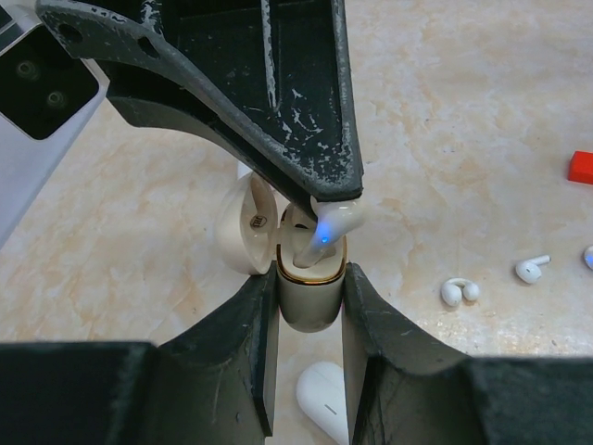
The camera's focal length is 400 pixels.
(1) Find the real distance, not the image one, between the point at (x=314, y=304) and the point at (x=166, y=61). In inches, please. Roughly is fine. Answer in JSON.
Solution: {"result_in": 4}
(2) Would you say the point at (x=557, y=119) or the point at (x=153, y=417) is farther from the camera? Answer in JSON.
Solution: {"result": "point at (x=557, y=119)"}
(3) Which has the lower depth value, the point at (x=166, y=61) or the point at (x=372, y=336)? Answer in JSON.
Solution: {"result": "point at (x=372, y=336)"}
